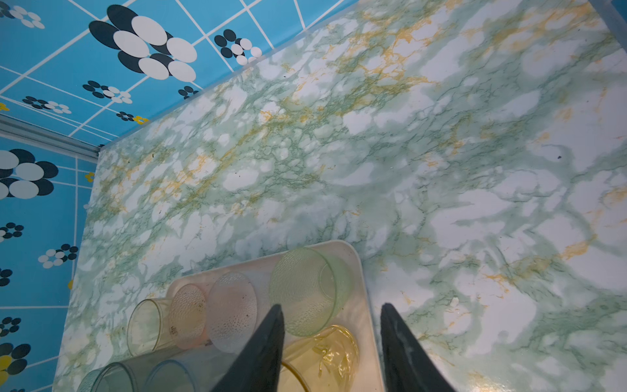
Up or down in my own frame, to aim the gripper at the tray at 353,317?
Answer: You'd move down.
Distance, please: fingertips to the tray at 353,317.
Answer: The tray at 353,317 is 21.8cm away.
